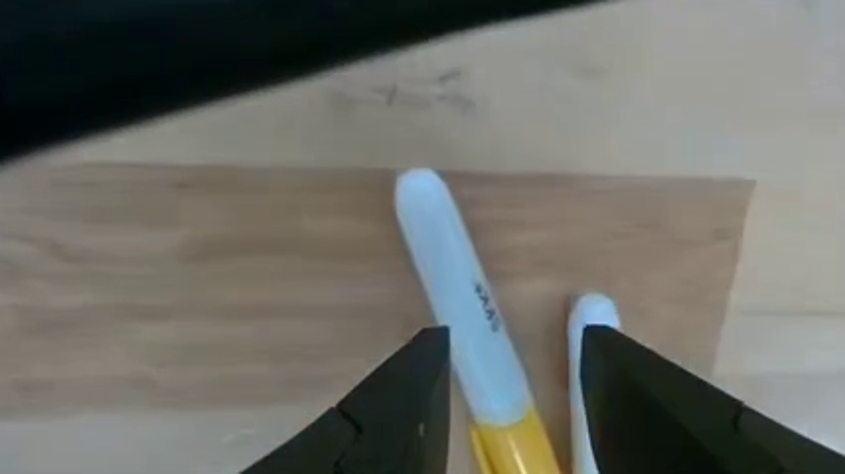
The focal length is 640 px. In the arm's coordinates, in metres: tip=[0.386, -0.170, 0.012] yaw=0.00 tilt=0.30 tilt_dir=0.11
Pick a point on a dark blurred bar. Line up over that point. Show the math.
Dark blurred bar: at (322, 4)
Where the gripper would land: (500, 330)
Offset right in the image ~ -0.028 m
Offset up in the image ~ 0.057 m
Image right, in the arm's axes = (cos(yaw), sin(yaw)) = (cos(0.00), sin(0.00)) = (1.000, 0.000)
Image up, in the arm's axes = (-sin(yaw), cos(yaw)) = (0.000, 1.000)
Move = offset right * image right + offset up * image up = -0.028 * (1.000, 0.000) + 0.057 * (0.000, 1.000) = (-0.028, 0.057) m
Goal = tip + move = (0.386, -0.170) + (-0.028, 0.057) = (0.358, -0.113) m
Distance to move = sqrt((-0.028)**2 + 0.057**2) = 0.064 m
Lined up already (within 0.02 m)? 0.064 >= 0.02, so no
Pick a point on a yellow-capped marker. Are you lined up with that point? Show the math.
Yellow-capped marker: at (478, 350)
Where the gripper would land: (500, 330)
Offset right in the image ~ -0.004 m
Offset up in the image ~ -0.004 m
Image right, in the arm's axes = (cos(yaw), sin(yaw)) = (cos(0.00), sin(0.00)) = (1.000, 0.000)
Image up, in the arm's axes = (-sin(yaw), cos(yaw)) = (0.000, 1.000)
Move = offset right * image right + offset up * image up = -0.004 * (1.000, 0.000) + (-0.004) * (0.000, 1.000) = (-0.004, -0.004) m
Goal = tip + move = (0.386, -0.170) + (-0.004, -0.004) = (0.382, -0.174) m
Distance to move = sqrt((-0.004)**2 + (-0.004)**2) = 0.006 m
Lined up (within 0.02 m)? 0.006 < 0.02, so yes
